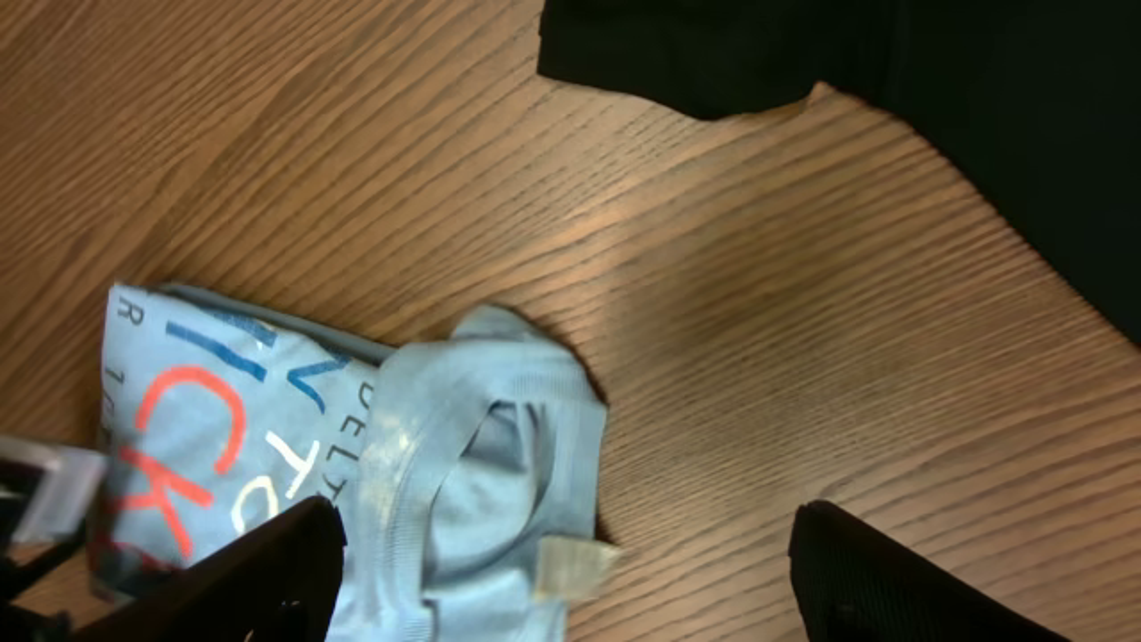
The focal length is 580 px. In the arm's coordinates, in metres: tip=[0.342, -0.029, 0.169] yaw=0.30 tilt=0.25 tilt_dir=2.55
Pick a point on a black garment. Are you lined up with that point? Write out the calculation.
Black garment: pixel (1008, 74)
Going straight down, the gripper lands at: (630, 306)
Offset right in the picture ≈ 0.138 m
Offset up in the picture ≈ 0.095 m
Picture right, in the arm's axes = (cos(yaw), sin(yaw)) = (cos(0.30), sin(0.30)) = (0.955, 0.296)
Picture up, in the arm's axes = (-sin(yaw), cos(yaw)) = (-0.296, 0.955)
Move = offset right × picture right + offset up × picture up = 0.138 × (0.955, 0.296) + 0.095 × (-0.296, 0.955) = (0.104, 0.132) m
Target = tip + move = (0.342, -0.029) + (0.104, 0.132) = (0.446, 0.103) m
Distance to move = √(0.104² + 0.132²) = 0.168 m
Lined up (within 0.02 m)? 0.168 ≥ 0.02, so no
